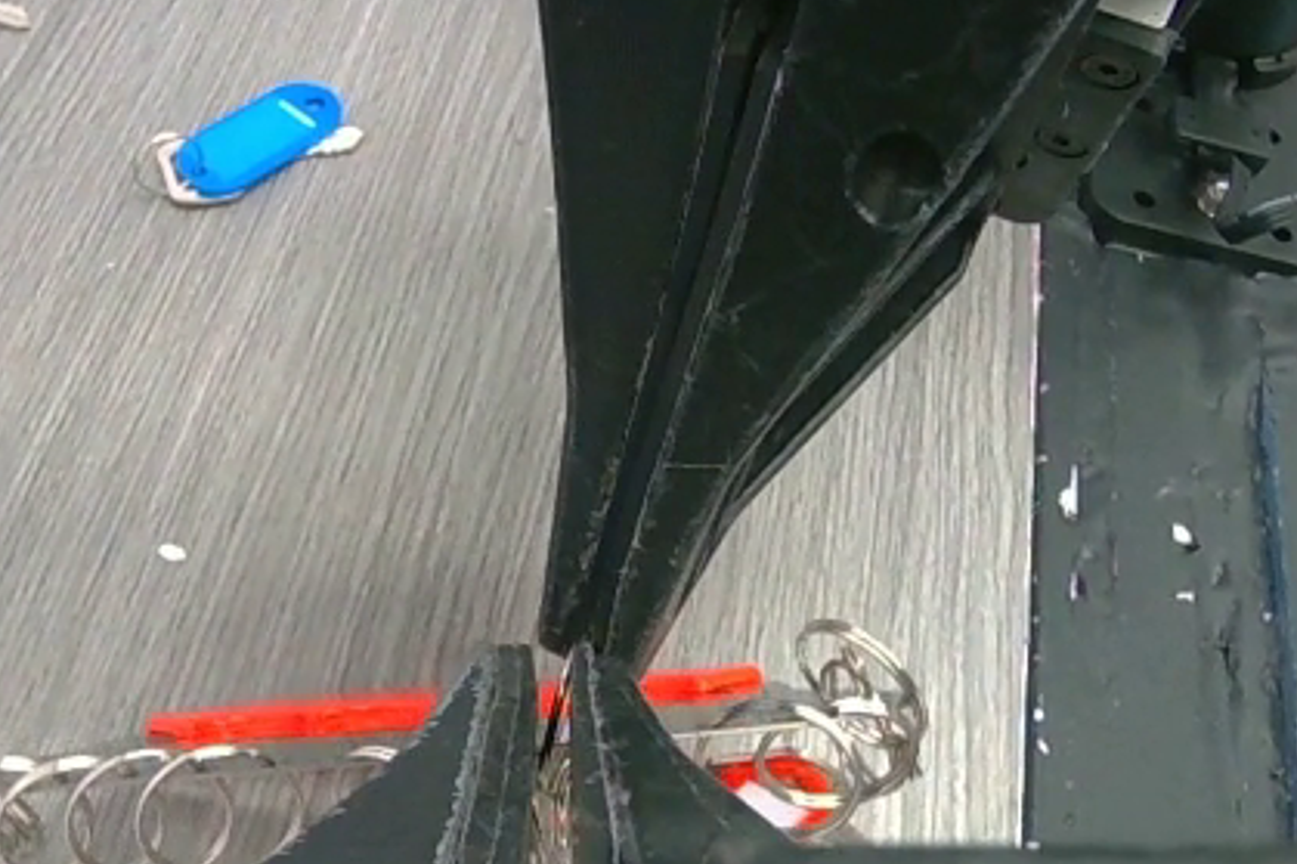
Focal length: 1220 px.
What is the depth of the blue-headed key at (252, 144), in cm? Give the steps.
Physical size ≈ 5.1 cm
Edges: (165, 180), (343, 108)
Apparent size = √((343 - 165)² + (180 - 108)²) = 192 px
Depth = focal length · physical size / apparent size = 1220 · 5.1 / 192 = 32.4 cm
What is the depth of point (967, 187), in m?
0.144
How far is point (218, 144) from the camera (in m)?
0.307
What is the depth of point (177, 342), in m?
0.285
